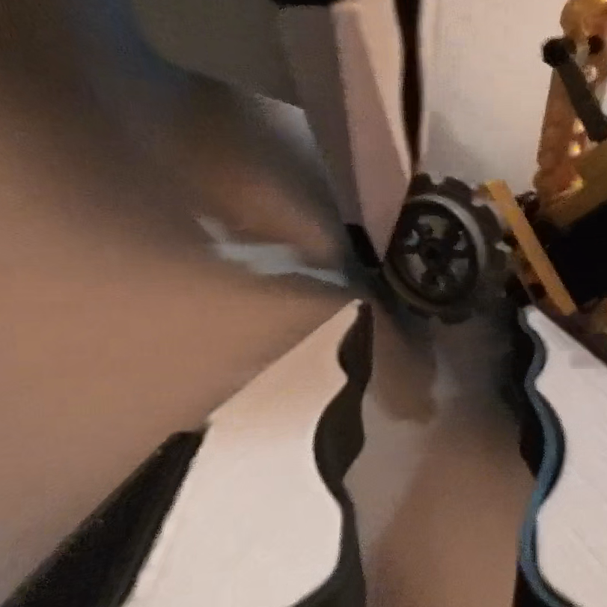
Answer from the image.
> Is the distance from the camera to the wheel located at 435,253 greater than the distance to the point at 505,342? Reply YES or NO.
NO
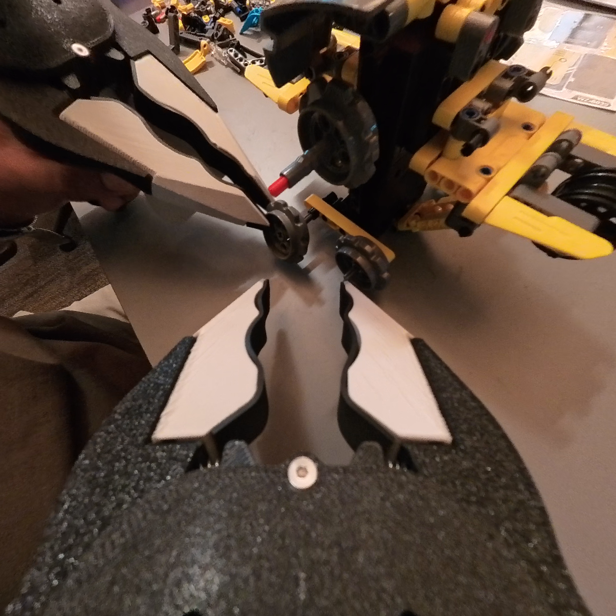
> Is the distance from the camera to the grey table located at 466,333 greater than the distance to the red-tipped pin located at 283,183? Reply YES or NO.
YES
